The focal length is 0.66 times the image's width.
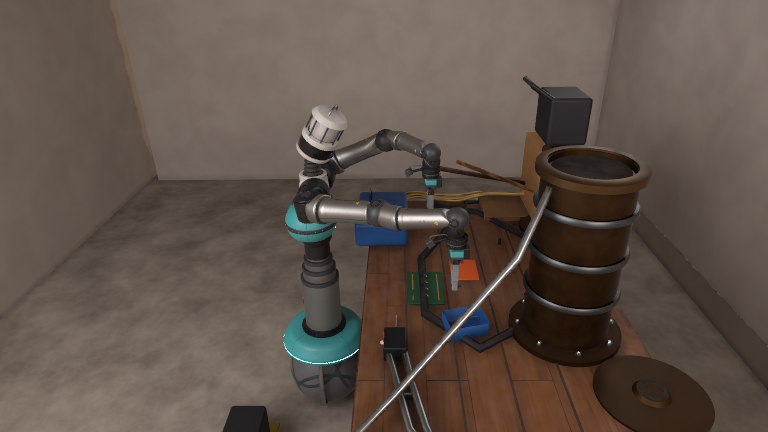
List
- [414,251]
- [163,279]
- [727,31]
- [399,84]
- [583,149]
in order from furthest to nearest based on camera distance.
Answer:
[399,84] > [163,279] > [727,31] > [414,251] > [583,149]

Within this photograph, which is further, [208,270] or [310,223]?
[208,270]

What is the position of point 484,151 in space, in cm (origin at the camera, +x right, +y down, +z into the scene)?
(89.3, -57.3, 456.7)

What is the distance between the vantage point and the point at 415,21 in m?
4.082

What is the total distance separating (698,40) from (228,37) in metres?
3.331

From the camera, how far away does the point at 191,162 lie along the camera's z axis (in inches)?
184.44

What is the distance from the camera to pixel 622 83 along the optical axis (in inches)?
155.29

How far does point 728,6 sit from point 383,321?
249.1 centimetres

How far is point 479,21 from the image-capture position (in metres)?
4.070

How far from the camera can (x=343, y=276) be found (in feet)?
10.837

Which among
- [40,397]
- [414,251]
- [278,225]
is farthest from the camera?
[278,225]

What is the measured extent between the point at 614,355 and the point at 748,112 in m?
1.738

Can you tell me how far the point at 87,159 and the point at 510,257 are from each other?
328.6 cm

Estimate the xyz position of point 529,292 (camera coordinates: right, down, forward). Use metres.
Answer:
(0.437, 0.230, 1.545)

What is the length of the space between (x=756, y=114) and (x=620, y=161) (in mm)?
1547

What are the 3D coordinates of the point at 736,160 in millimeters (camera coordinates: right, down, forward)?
(1793, -282, 2615)

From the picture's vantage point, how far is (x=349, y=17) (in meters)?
4.080

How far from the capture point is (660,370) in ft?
4.845

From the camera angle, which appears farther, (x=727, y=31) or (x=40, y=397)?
(x=727, y=31)

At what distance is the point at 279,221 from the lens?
399.6cm

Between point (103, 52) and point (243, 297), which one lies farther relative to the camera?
point (103, 52)

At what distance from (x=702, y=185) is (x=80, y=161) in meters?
4.098

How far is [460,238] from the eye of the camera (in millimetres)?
1508
